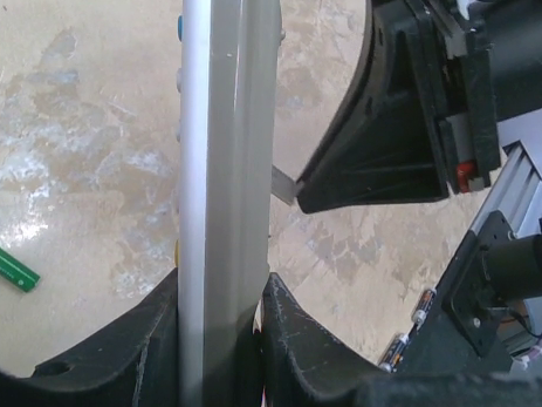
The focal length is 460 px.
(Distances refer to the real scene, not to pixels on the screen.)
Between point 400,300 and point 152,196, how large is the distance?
24.9cm

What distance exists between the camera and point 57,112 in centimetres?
26.3

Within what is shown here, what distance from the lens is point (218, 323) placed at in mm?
99

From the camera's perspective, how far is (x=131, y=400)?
66 millimetres

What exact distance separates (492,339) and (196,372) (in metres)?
0.456

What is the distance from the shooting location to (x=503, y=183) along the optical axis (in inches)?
25.03

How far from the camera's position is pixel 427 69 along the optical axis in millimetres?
189

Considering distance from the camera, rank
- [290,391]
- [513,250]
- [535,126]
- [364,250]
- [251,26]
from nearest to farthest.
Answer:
1. [290,391]
2. [251,26]
3. [364,250]
4. [513,250]
5. [535,126]

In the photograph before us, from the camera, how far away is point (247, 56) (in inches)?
3.75

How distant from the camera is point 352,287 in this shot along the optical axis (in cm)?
38.0

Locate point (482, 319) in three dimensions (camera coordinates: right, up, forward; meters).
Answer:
(0.215, -0.118, 0.469)

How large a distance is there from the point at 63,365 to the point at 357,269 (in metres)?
0.336

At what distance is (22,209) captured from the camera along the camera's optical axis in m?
0.234

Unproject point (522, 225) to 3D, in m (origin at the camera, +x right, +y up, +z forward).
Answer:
(0.340, -0.030, 0.626)

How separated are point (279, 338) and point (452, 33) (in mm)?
135

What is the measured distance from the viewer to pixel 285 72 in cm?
41.2

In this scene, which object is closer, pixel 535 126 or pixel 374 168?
pixel 374 168

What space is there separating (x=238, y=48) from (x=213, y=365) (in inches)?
2.66

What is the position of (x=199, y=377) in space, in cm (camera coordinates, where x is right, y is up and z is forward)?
(-1.6, -3.8, 9.9)

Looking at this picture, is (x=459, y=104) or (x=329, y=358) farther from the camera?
(x=459, y=104)

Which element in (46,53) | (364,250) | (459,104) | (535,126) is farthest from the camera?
(535,126)

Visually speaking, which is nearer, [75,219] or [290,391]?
[290,391]

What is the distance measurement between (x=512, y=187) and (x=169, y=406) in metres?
0.661
